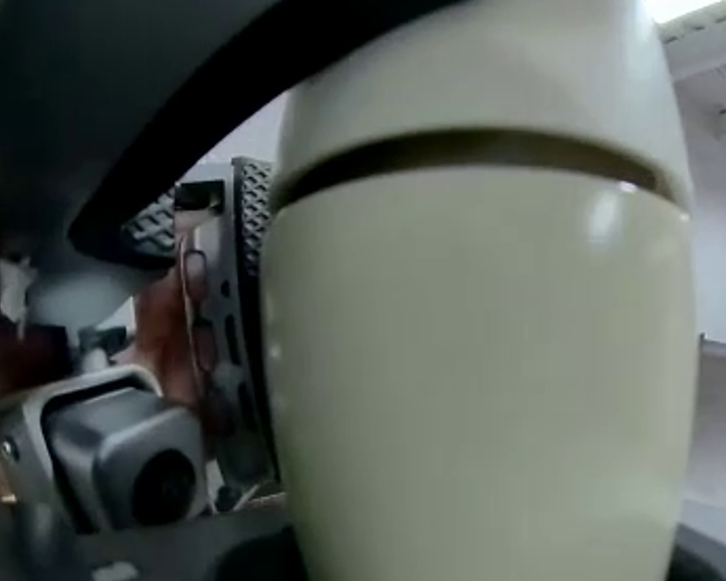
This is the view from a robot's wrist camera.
1. What's the depth to the bottle at (478, 371)? In m, please.
The bottle at (478, 371) sits about 0.050 metres away.
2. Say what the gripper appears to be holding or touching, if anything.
It appears to be holding or touching a glossy cream-coloured object with a groove around its upper part.
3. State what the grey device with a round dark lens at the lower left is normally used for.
It looks like a small camera, which is normally used for capturing images or video.
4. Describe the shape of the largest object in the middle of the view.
It is rounded and roughly cylindrical, with gently bulging sides.
5. farther from camera: the surface at (419, 352) than the surface at (716, 342)? Return a boolean.
false
